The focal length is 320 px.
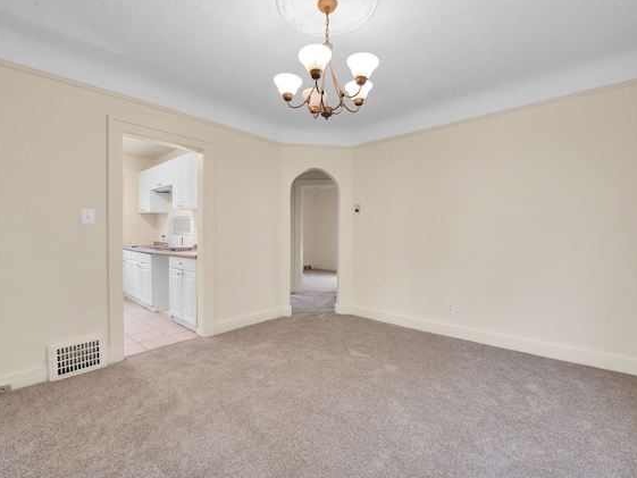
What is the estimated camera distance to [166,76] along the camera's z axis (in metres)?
2.66

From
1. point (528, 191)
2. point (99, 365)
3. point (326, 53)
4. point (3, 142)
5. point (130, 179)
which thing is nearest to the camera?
point (326, 53)

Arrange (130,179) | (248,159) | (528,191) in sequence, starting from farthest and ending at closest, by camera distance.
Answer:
(130,179) → (248,159) → (528,191)

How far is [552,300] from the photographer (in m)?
2.88

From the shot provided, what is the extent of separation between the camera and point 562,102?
282cm

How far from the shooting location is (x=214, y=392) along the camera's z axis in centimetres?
217

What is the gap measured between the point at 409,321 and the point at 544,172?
6.58ft

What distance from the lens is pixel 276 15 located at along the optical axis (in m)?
1.97

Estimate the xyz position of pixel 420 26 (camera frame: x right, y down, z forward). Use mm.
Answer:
(665, -1396, 2115)

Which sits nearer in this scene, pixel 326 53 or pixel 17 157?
pixel 326 53

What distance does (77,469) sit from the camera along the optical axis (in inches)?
56.2

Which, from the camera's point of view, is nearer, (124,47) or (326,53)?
(326,53)

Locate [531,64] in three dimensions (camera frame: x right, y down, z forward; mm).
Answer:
(1697, -1398, 2614)

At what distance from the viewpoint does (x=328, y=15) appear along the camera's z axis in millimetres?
1906

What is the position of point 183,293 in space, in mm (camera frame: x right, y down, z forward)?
(-1587, 638, 3619)

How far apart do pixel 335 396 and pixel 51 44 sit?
10.4 ft

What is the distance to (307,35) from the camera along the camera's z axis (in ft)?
7.17

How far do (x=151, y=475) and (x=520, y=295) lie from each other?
315 centimetres

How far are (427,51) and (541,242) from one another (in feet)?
6.31

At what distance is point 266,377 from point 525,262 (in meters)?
2.52

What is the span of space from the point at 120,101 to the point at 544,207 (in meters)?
3.79

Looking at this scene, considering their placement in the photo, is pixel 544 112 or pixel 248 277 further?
pixel 248 277

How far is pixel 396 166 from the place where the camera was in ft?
12.6
